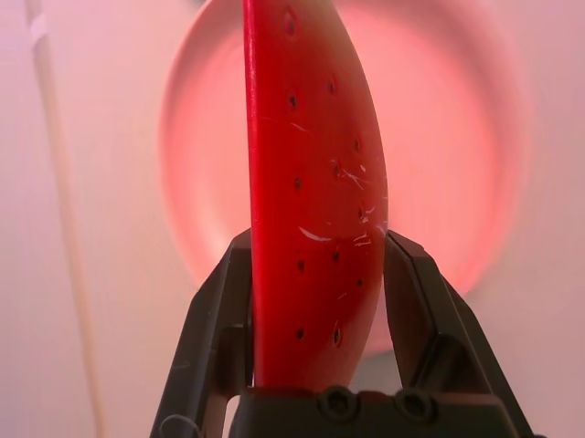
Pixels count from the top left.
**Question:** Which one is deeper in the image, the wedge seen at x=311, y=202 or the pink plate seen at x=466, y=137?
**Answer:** My answer is the pink plate.

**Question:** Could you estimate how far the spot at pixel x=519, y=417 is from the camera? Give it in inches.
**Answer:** I'd say 2.5 in.

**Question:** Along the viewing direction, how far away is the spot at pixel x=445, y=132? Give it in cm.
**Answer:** Looks like 14.8 cm.

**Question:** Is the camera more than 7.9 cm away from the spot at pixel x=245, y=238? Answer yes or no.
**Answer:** Yes

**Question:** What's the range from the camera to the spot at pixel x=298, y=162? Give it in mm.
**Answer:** The depth is 78 mm.

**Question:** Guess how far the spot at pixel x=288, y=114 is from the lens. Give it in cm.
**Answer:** Estimated at 7.6 cm.

